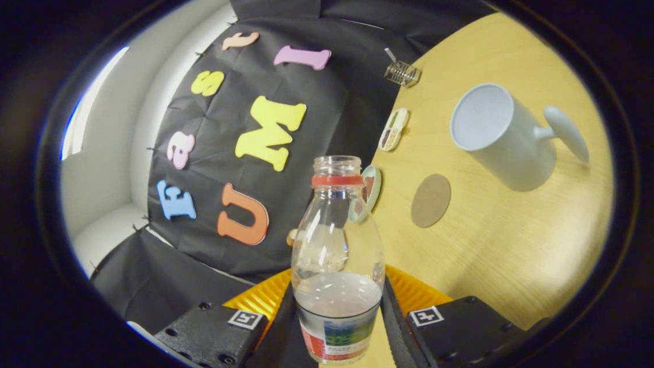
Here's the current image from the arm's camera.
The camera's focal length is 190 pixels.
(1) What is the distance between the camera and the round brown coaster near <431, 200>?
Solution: approx. 28 cm
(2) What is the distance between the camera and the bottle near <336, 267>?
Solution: approx. 9 cm
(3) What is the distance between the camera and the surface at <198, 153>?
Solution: approx. 85 cm
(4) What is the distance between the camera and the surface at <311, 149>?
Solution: approx. 79 cm
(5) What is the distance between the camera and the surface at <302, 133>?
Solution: approx. 79 cm
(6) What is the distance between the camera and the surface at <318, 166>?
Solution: approx. 11 cm
